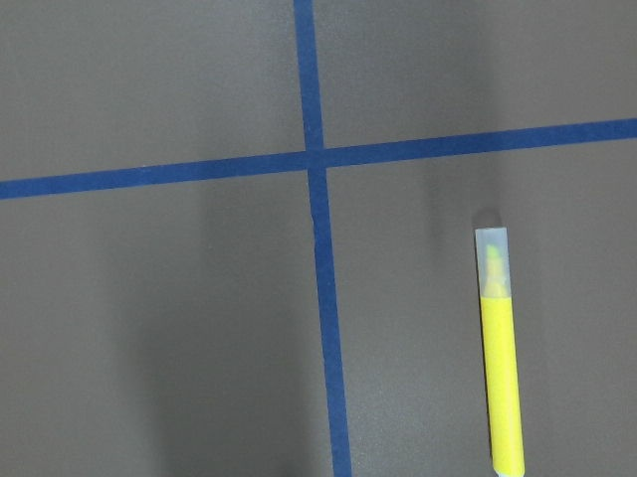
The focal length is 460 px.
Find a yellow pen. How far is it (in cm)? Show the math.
Position in the image: (492, 243)
Opposite edges: (483, 354), (514, 351)
Size in the image = sqrt((514 - 483)**2 + (354 - 351)**2) = 31 px
Physical size ~ 1.5 cm
Distance from the camera = focal length * physical size / size in the image = 460 * 1.5 / 31 = 22.3 cm
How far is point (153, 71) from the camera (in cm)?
24.9
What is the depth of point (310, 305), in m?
0.252
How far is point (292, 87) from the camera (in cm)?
24.5
